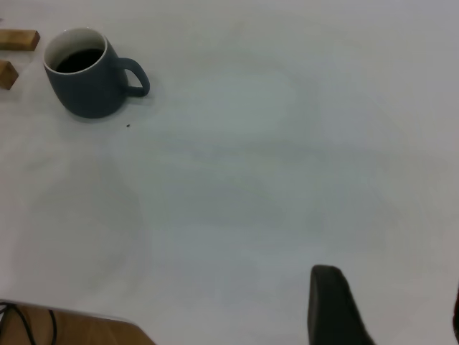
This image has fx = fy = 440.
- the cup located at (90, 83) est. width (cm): 9
